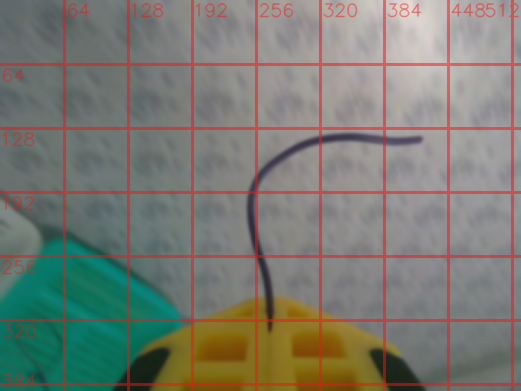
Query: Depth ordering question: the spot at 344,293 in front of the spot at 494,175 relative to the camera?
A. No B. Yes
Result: A
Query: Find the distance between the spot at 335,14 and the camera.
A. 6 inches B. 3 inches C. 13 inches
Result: C
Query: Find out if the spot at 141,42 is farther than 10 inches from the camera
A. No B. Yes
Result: B
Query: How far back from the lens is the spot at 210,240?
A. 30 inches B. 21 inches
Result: B
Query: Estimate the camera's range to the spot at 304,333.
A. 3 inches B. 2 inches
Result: A
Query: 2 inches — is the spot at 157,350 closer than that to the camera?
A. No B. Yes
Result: A
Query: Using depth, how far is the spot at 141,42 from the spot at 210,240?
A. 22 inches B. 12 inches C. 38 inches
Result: B
